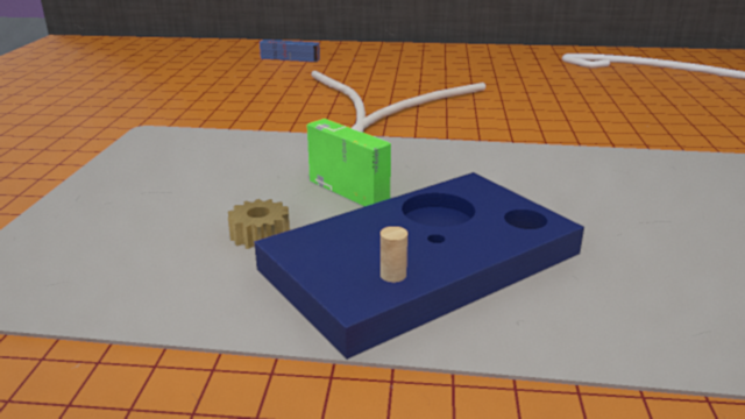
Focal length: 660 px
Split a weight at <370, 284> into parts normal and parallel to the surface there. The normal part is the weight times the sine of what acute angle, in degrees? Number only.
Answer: 90
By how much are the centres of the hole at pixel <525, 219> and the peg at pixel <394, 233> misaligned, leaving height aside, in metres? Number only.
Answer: 0.090
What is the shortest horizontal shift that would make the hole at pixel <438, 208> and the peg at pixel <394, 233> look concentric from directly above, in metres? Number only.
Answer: 0.071
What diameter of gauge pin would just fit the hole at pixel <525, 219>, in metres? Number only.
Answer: 0.023
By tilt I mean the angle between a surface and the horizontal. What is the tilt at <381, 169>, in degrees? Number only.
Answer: 90
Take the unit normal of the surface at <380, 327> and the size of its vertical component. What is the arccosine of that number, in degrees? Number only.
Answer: 90
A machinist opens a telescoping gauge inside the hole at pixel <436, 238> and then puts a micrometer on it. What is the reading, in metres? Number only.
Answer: 0.009
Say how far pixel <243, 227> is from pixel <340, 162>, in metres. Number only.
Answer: 0.081
